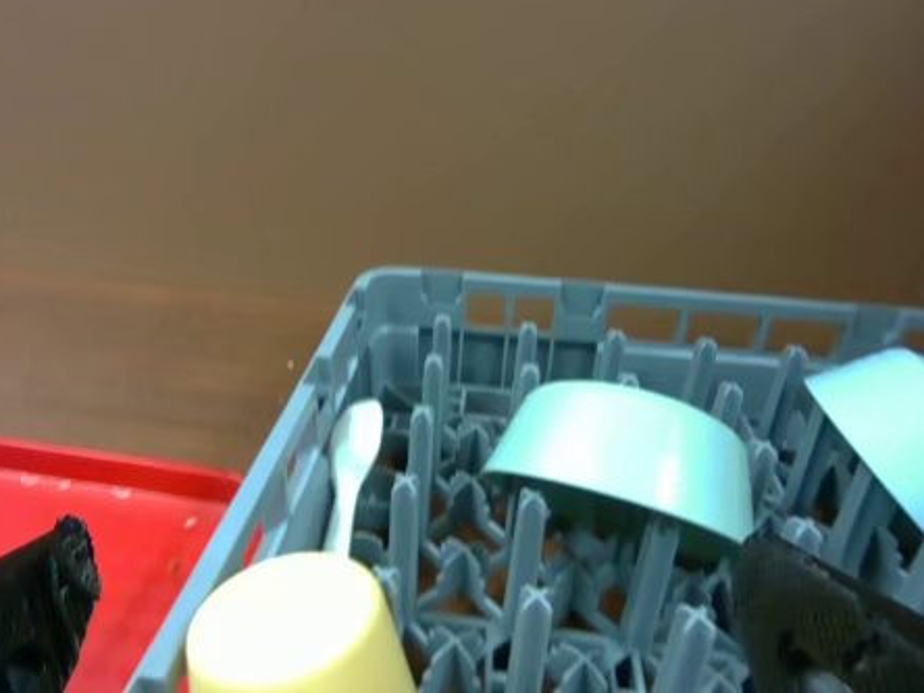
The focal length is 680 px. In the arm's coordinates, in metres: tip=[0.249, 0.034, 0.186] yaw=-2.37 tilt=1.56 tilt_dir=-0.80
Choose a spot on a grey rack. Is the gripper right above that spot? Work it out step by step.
Grey rack: pixel (442, 286)
Where the gripper would land: below the image
Offset right in the image ≈ 0.019 m
Offset up in the image ≈ 0.355 m
Image right, in the arm's axes = (cos(yaw), sin(yaw)) = (cos(-2.37), sin(-2.37)) = (-0.717, -0.697)
Image up, in the arm's axes = (-sin(yaw), cos(yaw)) = (0.697, -0.717)
Move = offset right × image right + offset up × image up = 0.019 × (-0.717, -0.697) + 0.355 × (0.697, -0.717) = (0.234, -0.268) m
New position = tip + move = (0.249, 0.034) + (0.234, -0.268) = (0.483, -0.234) m
Length of the move = √(0.234² + (-0.268)²) = 0.356 m
Lined up (within 0.02 m)? 0.356 ≥ 0.02, so no
